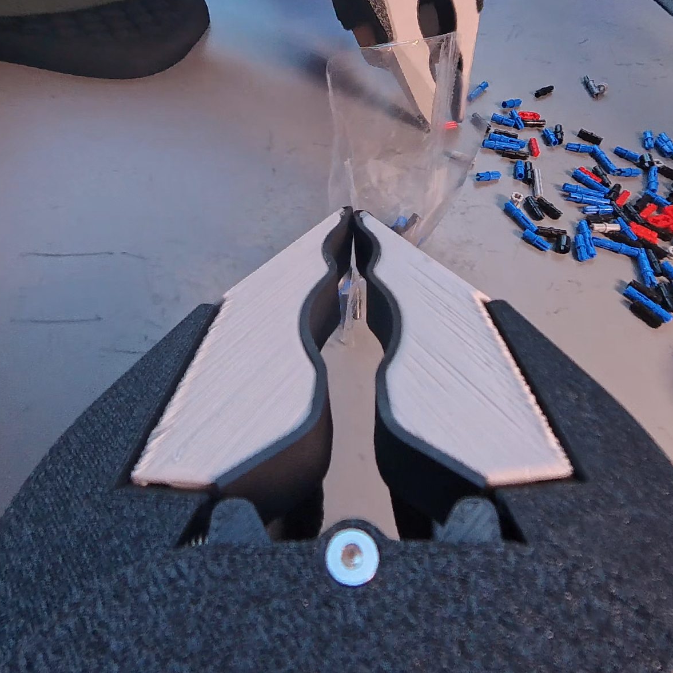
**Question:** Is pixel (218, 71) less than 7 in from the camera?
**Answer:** no

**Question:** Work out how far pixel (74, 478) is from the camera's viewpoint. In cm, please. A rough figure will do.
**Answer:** 7 cm

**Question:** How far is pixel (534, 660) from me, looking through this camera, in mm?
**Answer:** 49 mm

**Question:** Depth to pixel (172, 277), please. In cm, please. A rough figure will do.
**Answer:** 22 cm

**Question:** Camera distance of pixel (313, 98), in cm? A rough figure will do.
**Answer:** 29 cm

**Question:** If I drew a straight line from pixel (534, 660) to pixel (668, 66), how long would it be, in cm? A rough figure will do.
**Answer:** 47 cm

